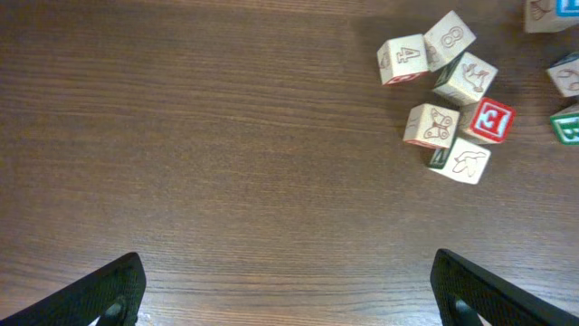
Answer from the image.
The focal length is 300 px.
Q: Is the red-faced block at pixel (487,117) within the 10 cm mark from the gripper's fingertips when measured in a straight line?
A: No
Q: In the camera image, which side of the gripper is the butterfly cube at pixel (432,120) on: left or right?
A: Right
